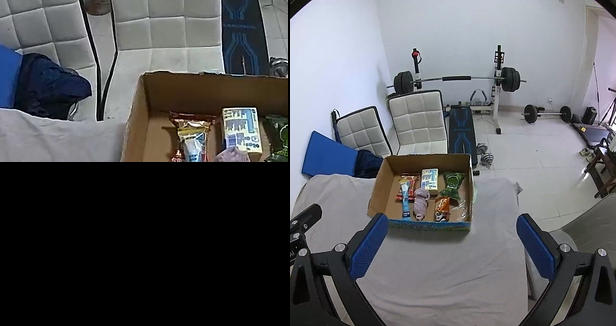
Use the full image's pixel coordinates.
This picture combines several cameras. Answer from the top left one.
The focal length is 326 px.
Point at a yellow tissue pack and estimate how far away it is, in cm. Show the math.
Location: (241, 128)
Edge pixels: (223, 137), (260, 133)
Span in the image = sqrt((260 - 223)^2 + (137 - 133)^2) = 37 px
Actual span ≈ 6.6 cm
Distance from the camera = focal length * actual span / span in the image = 326 * 6.6 / 37 = 58.2 cm
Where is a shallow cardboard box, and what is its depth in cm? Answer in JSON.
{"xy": [136, 155], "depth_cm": 54.8}
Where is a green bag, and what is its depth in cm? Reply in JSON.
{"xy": [284, 142], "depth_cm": 53.5}
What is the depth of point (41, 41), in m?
1.128
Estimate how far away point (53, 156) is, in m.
0.595
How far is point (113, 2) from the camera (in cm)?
112.8
